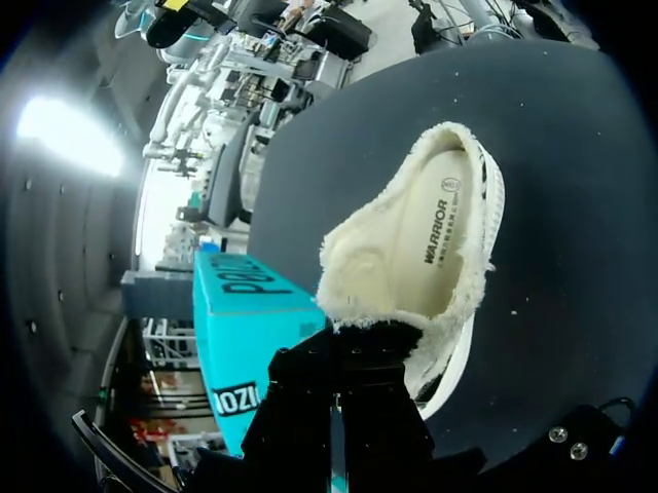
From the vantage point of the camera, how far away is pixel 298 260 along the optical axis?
362 millimetres

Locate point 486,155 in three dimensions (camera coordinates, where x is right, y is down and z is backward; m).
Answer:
(0.109, -0.069, -0.116)

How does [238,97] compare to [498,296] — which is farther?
[238,97]

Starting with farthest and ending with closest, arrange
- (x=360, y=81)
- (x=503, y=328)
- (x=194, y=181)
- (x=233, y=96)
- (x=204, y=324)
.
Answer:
1. (x=194, y=181)
2. (x=233, y=96)
3. (x=204, y=324)
4. (x=360, y=81)
5. (x=503, y=328)

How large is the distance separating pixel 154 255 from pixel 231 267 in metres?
4.801

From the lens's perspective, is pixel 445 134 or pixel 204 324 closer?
pixel 445 134

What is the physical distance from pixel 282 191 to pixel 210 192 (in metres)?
2.367

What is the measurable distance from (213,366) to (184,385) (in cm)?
406.8

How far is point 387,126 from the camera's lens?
23.4cm

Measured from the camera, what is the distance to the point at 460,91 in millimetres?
153

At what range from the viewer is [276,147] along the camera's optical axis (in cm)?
52.8

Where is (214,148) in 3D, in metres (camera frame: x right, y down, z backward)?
(-2.209, -1.904, -3.217)

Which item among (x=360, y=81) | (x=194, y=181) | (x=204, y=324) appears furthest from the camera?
(x=194, y=181)

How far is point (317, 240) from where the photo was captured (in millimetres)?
323

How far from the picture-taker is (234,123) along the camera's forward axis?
10.479 ft

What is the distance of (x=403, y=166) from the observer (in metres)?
0.155

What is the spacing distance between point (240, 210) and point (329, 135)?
0.928 m

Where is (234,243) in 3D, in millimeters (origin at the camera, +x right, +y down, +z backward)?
(-592, -48, -1196)

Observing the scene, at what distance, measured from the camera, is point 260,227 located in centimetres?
52.8

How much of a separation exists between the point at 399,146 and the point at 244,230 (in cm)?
118.9

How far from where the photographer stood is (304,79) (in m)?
1.366

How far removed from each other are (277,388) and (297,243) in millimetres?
314

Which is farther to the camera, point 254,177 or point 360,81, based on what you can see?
point 254,177
